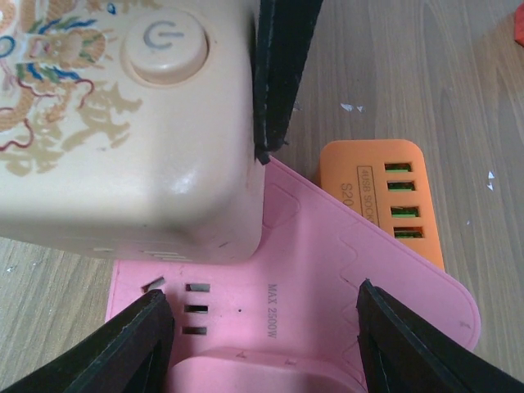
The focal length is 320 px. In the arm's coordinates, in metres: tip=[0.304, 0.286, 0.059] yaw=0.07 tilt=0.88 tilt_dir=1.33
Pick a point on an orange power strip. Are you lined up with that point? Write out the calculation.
Orange power strip: at (377, 178)
Spot straight below the gripper: (264, 307)
Gap right in the image ~ 0.058 m
Gap up in the image ~ 0.055 m
Image right, in the arm's axes = (cos(yaw), sin(yaw)) = (cos(0.07), sin(0.07)) = (0.998, 0.070)
Image up, in the arm's axes = (-sin(yaw), cos(yaw)) = (-0.070, 0.998)
Move = gap right * image right + gap up * image up = 0.058 * (0.998, 0.070) + 0.055 * (-0.070, 0.998) = (0.054, 0.059) m
New position = tip + move = (0.304, 0.286) + (0.054, 0.059) = (0.358, 0.345) m
Distance to move = sqrt(0.054**2 + 0.059**2) = 0.080 m
Lined up (within 0.02 m)? 0.080 >= 0.02, so no
